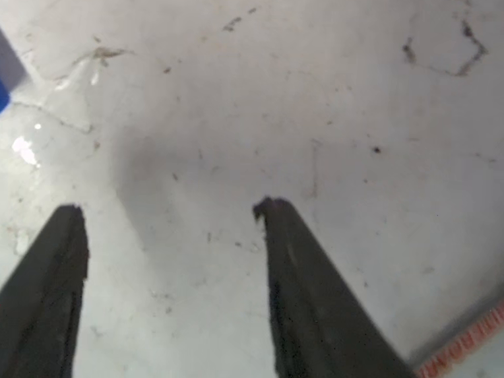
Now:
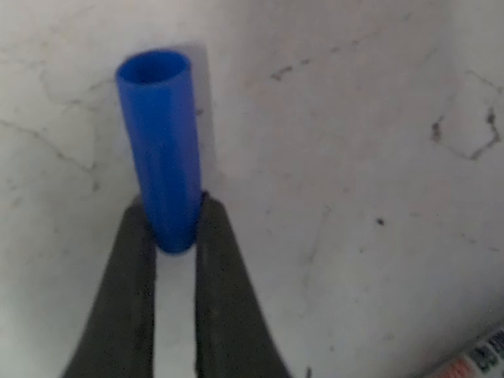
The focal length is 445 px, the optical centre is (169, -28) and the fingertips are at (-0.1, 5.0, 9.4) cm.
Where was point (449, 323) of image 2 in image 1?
[494, 250]
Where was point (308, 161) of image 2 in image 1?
[282, 100]
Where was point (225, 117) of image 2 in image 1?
[192, 70]
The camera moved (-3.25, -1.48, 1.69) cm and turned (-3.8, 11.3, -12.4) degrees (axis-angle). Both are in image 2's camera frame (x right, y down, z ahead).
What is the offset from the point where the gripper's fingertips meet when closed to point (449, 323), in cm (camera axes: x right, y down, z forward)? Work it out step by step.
Same point in image 1: (494, 250)
Lens distortion: small
Without the rotation = (494, 250) rotated by (3.8, -11.3, 12.4) degrees = (314, 232)
Shift in x = 314 - 449 = -135 px
Pixels from centre = 314 - 169 = 145 px
Depth = (focal length × move right - pixels from centre × move ahead) / shift = (445 × (-3.25) - 145 × 1.69) / (-135) = (-1446.25 - 245.05) / (-135) = -1691.3 / (-135) = 12.5 cm
Right of the camera ≈ 7.9 cm
Down from the camera ≈ 9.2 cm
From the fingertips = (right, down, depth) - fingertips = (7.9, 9.2, 12.5) - (-0.1, 5.0, 9.4) = (8.0, 4.2, 3.1) cm
Would the fingertips close on that exact spot? no
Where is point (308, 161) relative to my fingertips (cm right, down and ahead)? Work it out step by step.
Same point in image 1: (282, 100)
Lens distortion: small
Without the rotation = (282, 100) rotated by (3.8, -11.3, 12.4) degrees = (166, 77)
Shift in x = 166 - 308 = -142 px
Pixels from centre = 166 - 169 = -3 px
Depth = (focal length × move right - pixels from centre × move ahead) / shift = (445 × (-3.25) - (-3) × 1.69) / (-142) = (-1446.25 - (-5.07)) / (-142) = -1441.18 / (-142) = 10.1 cm
Right of the camera ≈ 3.2 cm
Down from the camera ≈ 4.0 cm
From the fingertips = (right, down, depth) - fingertips = (3.2, 4.0, 10.1) - (-0.1, 5.0, 9.4) = (3.3, -1.0, 0.7) cm
Would the fingertips close on that exact spot? maybe
